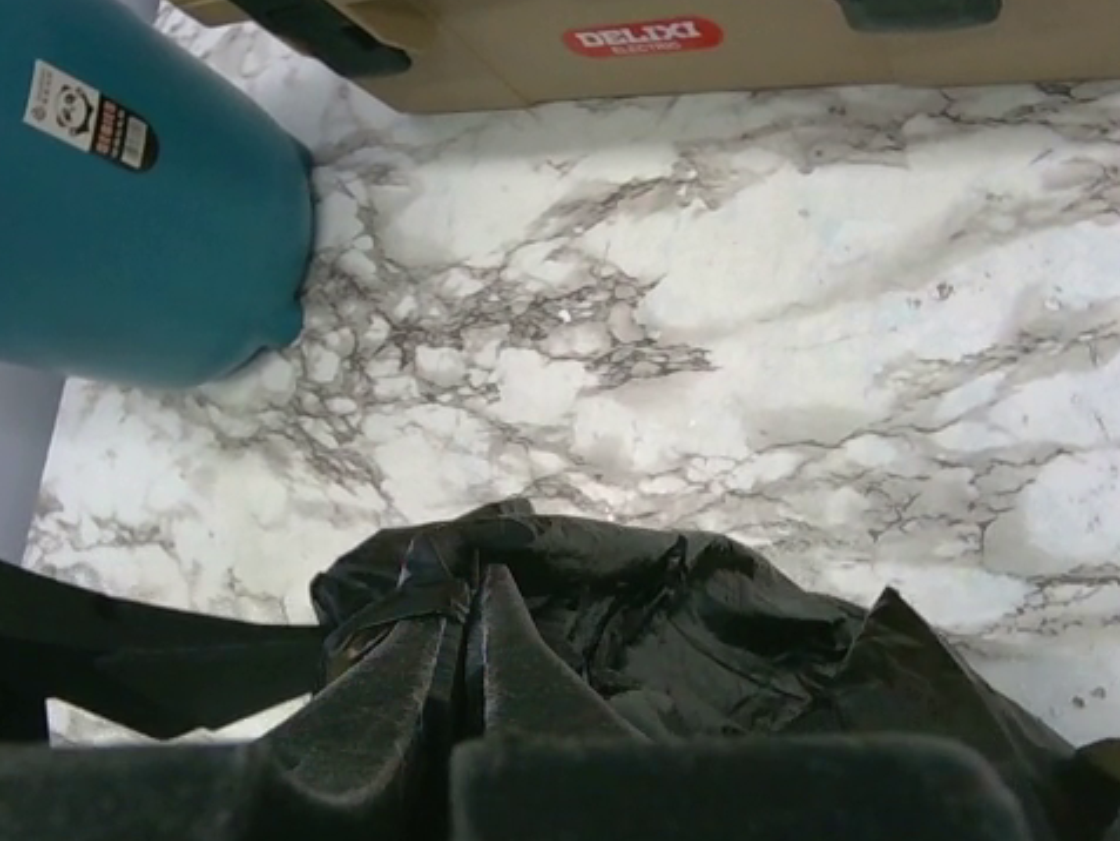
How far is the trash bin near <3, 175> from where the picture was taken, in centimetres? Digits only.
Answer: 41.3
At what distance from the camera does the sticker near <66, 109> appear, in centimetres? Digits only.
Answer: 42.8
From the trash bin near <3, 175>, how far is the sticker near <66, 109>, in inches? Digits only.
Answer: 1.7
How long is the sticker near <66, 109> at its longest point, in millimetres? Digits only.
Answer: 66
